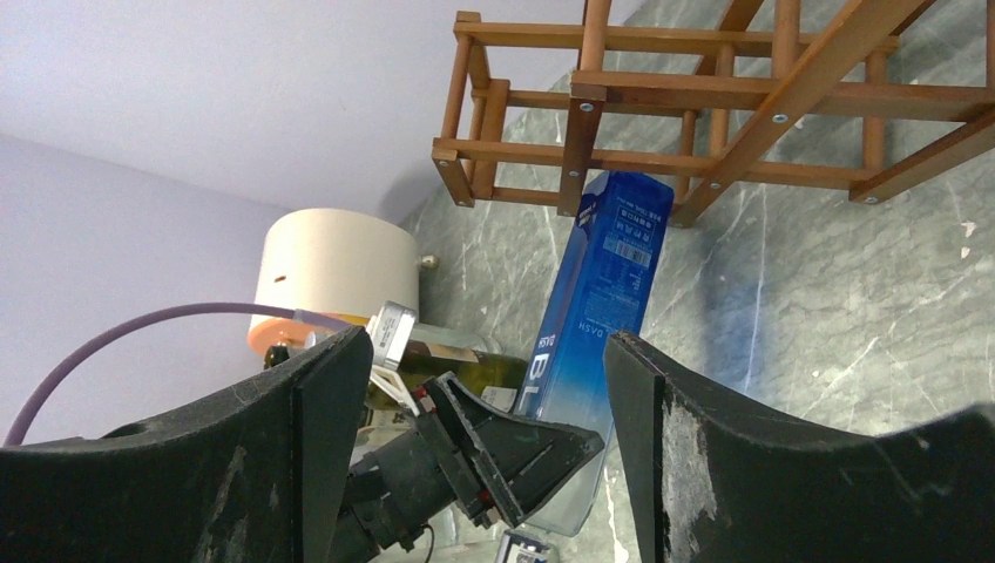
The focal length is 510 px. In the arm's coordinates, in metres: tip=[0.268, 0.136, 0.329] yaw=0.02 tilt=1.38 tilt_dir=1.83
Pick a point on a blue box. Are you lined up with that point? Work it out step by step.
Blue box: pixel (598, 298)
Spot straight below the gripper: (875, 424)
Gap right in the image ≈ -0.114 m
Gap up in the image ≈ 0.090 m
Image right, in the arm's axes = (cos(yaw), sin(yaw)) = (cos(0.02), sin(0.02)) = (1.000, 0.020)
Image up, in the arm's axes = (-sin(yaw), cos(yaw)) = (-0.020, 1.000)
Move = gap right × image right + gap up × image up = -0.114 × (1.000, 0.020) + 0.090 × (-0.020, 1.000) = (-0.116, 0.088) m
New position = tip + move = (0.268, 0.136) + (-0.116, 0.088) = (0.152, 0.224) m
Distance to move = √((-0.116)² + 0.088²) = 0.146 m
Lined up (within 0.02 m)? 0.146 ≥ 0.02, so no
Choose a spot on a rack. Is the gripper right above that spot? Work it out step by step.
Rack: pixel (813, 58)
Spot straight below the gripper: (875, 424)
Gap right in the image ≈ 0.073 m (measured in the arm's xy plane; from this camera angle, the point appears left of the landing spot)
Gap up in the image ≈ 0.126 m
Image right, in the arm's axes = (cos(yaw), sin(yaw)) = (cos(0.02), sin(0.02)) = (1.000, 0.020)
Image up, in the arm's axes = (-sin(yaw), cos(yaw)) = (-0.020, 1.000)
Move = gap right × image right + gap up × image up = 0.073 × (1.000, 0.020) + 0.126 × (-0.020, 1.000) = (0.070, 0.127) m
New position = tip + move = (0.268, 0.136) + (0.070, 0.127) = (0.338, 0.263) m
Distance to move = √(0.070² + 0.127²) = 0.145 m
Lined up (within 0.02 m)? 0.145 ≥ 0.02, so no
